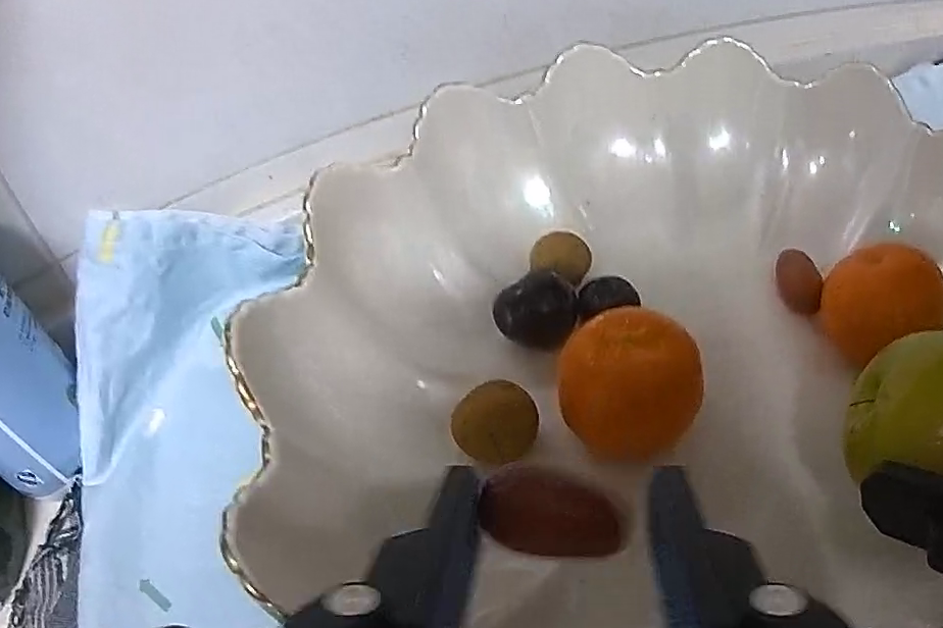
Measured from the camera, the closer of the white scalloped bowl near [687, 175] and the small brown date near [540, 512] is the small brown date.
Measured from the camera, the closer of the green fruit near [937, 406] and the light blue cloth near [171, 442] is the green fruit.
End to end, the small brown date near [540, 512] spans about 2.8 cm.
